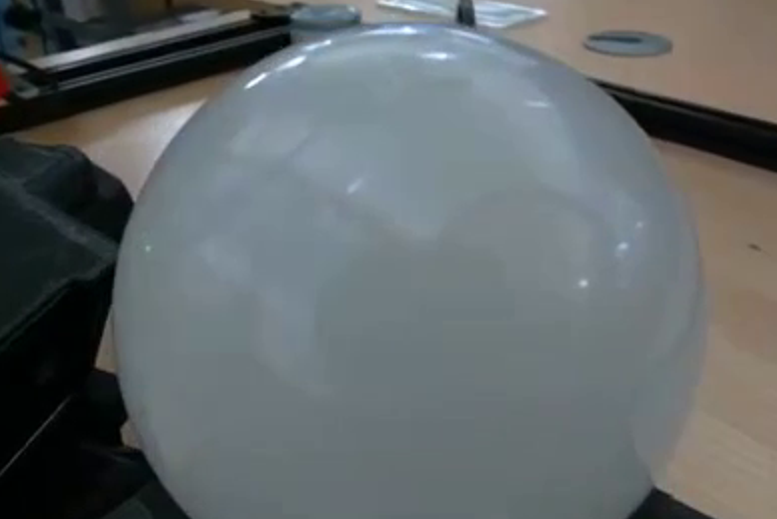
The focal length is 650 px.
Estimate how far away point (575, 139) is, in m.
0.060
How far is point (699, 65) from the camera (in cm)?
55.6
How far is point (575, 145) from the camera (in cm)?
6.0
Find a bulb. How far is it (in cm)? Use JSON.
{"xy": [409, 331], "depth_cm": 5.5}
